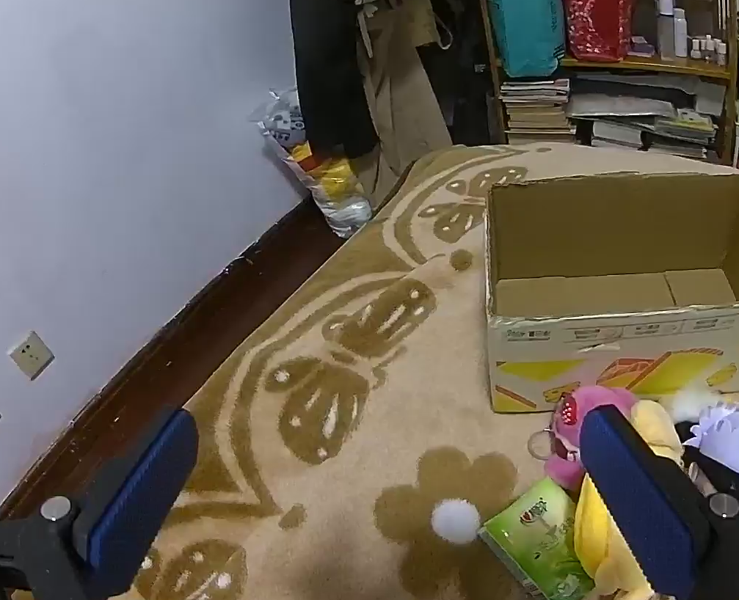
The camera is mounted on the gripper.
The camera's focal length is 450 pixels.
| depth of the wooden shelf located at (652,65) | 887 mm |
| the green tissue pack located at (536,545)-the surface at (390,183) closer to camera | the green tissue pack located at (536,545) |
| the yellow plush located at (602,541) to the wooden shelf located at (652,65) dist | 1185 mm |
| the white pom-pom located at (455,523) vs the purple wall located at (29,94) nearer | the white pom-pom |
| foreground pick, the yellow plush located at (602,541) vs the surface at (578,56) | the yellow plush located at (602,541) |
